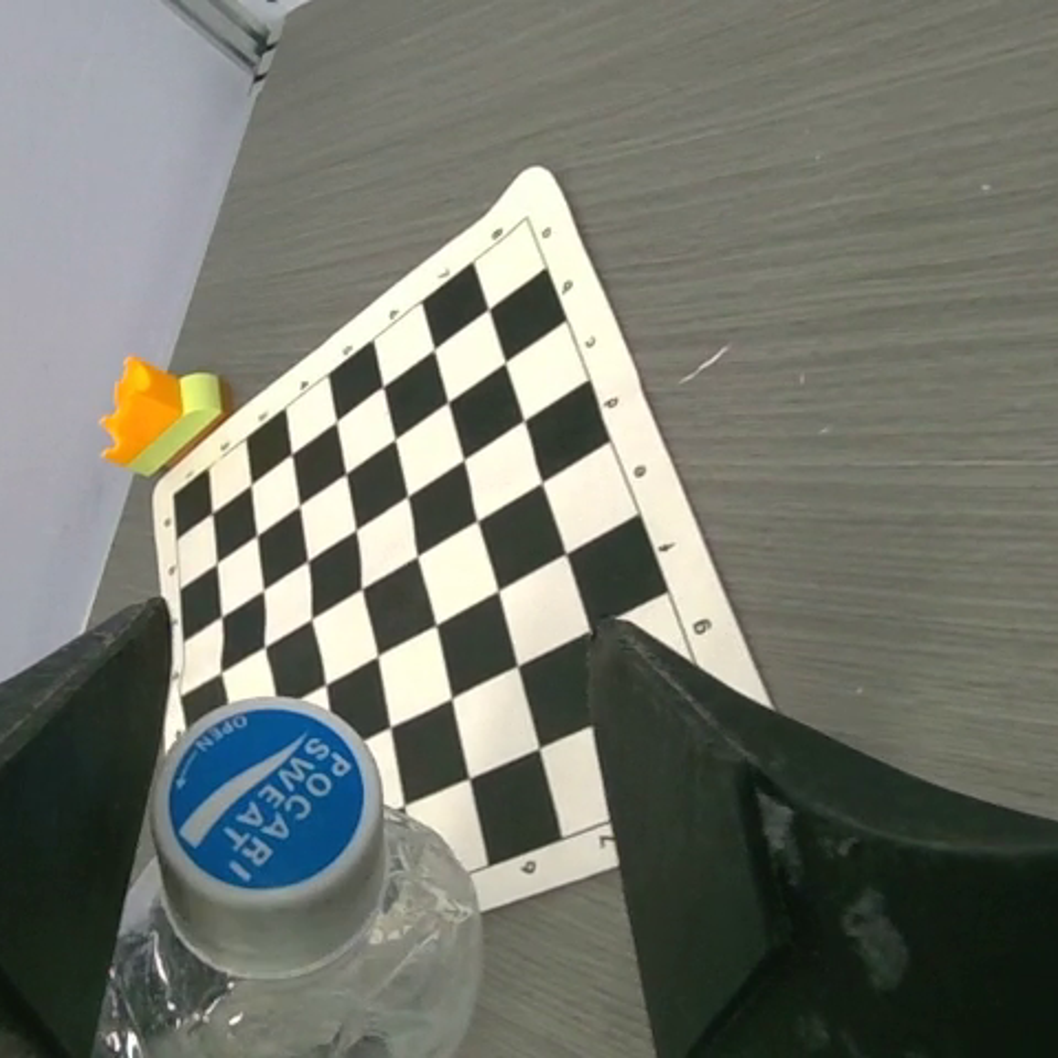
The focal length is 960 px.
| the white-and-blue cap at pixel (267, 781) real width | 2.8 cm |
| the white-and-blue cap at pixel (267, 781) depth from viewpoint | 12.1 cm |
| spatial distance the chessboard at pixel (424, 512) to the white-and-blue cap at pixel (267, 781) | 35.4 cm |
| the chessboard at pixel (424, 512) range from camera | 47.1 cm |
